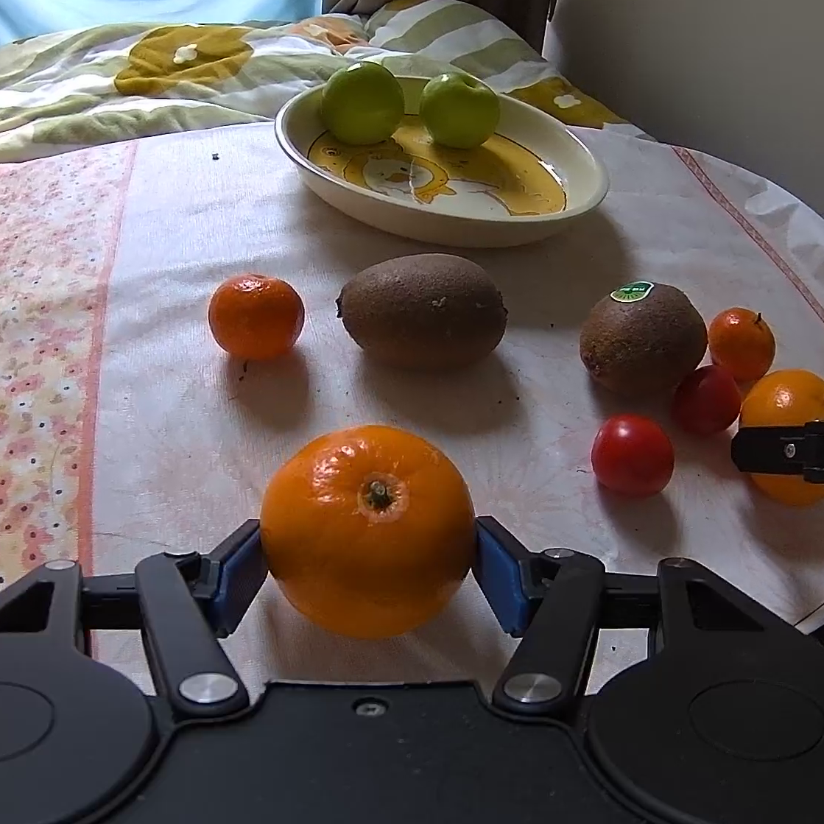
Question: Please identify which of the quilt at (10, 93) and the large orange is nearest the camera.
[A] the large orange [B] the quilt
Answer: [A] the large orange

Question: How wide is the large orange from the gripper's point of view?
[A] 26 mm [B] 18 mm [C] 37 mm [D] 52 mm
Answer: [D] 52 mm

